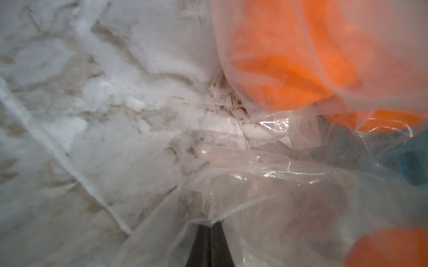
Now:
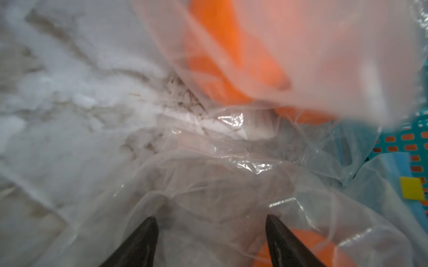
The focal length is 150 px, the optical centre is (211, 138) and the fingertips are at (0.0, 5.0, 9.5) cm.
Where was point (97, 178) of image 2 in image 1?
[143, 179]
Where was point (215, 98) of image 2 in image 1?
[266, 103]
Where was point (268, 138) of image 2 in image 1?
[314, 147]
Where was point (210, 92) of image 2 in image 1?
[262, 96]
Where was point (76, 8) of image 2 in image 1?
[132, 16]
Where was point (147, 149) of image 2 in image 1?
[189, 153]
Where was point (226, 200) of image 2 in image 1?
[268, 215]
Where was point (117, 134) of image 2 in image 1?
[162, 137]
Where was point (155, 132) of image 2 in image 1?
[197, 135]
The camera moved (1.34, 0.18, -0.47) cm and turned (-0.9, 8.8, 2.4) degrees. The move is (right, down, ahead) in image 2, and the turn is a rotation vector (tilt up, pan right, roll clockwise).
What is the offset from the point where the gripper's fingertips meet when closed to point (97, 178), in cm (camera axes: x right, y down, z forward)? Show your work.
Same point in image 1: (143, 179)
Lens distortion: small
Corrected for the turn = (143, 179) rotated by (0.9, -8.8, -2.4) degrees = (115, 183)
Parallax in x = 115 - 97 = 18 px
Pixels from centre = 115 - 211 = -96 px
Depth = (focal length * move right - pixels from centre * move ahead) / parallax = (150 * 1.34 - (-96) * (-0.47)) / 18 = (201 - 45.12) / 18 = 155.88 / 18 = 8.7 cm
Right of the camera ≈ -6.6 cm
Down from the camera ≈ 2.1 cm
Offset = (right, down, depth) - fingertips = (-6.6, 2.1, 8.7) - (0.0, 5.0, 9.5) = (-6.6, -2.9, -0.8) cm
If I closed now, would that point be between the fingertips? no
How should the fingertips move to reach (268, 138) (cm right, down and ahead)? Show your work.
Same point in image 1: (314, 147)
Lens distortion: small
Corrected for the turn = (314, 147) rotated by (0.9, -8.8, -2.4) degrees = (283, 140)
Parallax in x = 283 - 268 = 15 px
Pixels from centre = 283 - 211 = 72 px
Depth = (focal length * move right - pixels from centre * move ahead) / parallax = (150 * 1.34 - 72 * (-0.47)) / 15 = (201 - (-33.84)) / 15 = 234.84 / 15 = 15.7 cm
Right of the camera = (x - centre x) * depth / focal length = (268 - 211) * 15.7 / 150 = 6.0 cm
Down from the camera = (y - centre y) * depth / focal length = (138 - 138) * 15.7 / 150 = 0.0 cm
Offset = (right, down, depth) - fingertips = (6.0, 0.0, 15.7) - (0.0, 5.0, 9.5) = (6.0, -5.0, 6.2) cm
If I closed now, would that point be between the fingertips? no
